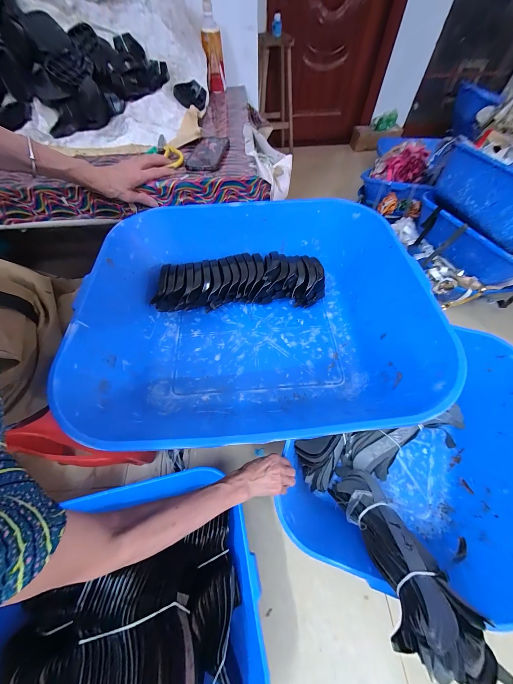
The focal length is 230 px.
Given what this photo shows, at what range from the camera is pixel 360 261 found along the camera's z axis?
55.6 centimetres

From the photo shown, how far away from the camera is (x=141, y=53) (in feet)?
2.636

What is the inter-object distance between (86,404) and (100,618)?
1.609 ft

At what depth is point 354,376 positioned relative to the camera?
0.488m

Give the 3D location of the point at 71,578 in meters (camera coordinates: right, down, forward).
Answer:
(-0.215, 0.276, 0.266)

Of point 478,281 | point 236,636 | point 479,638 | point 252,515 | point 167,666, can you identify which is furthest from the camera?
point 478,281

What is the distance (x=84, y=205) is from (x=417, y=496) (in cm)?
112.3

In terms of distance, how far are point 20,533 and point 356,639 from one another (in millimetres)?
886

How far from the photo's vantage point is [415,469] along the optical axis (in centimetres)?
64.0

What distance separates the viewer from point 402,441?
0.605m

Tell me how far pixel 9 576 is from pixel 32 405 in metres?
0.264

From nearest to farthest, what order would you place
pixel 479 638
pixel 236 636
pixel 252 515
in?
pixel 479 638, pixel 236 636, pixel 252 515

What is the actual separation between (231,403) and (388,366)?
0.312 meters

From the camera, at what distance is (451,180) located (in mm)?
1084

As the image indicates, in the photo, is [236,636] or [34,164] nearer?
[34,164]

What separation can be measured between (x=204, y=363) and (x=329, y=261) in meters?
0.422

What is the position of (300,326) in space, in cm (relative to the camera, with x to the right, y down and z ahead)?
(10.7, -3.7, 55.5)

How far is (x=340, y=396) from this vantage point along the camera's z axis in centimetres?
46.2

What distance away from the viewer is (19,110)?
2.235 feet

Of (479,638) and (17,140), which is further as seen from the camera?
(17,140)

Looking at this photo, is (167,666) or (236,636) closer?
(167,666)

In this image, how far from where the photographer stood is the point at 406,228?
1264 mm

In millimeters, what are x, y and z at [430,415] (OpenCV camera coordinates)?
(219, 93, 287)
